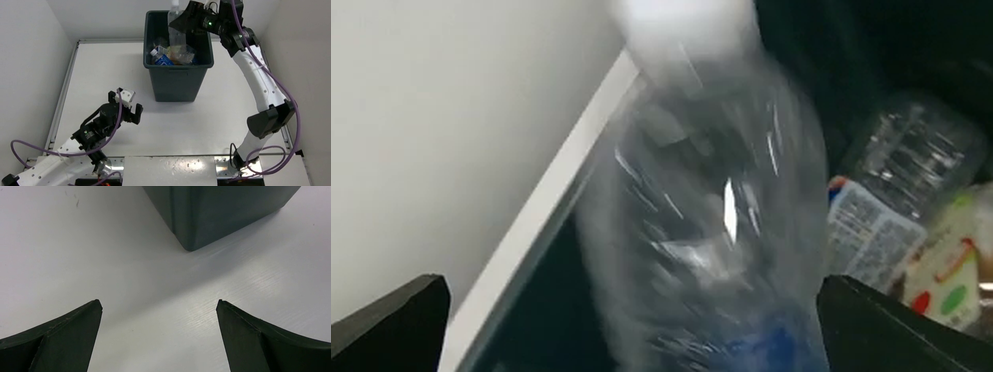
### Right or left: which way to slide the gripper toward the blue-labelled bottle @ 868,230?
Right.

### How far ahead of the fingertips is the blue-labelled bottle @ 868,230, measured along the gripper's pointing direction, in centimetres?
12.4 cm.

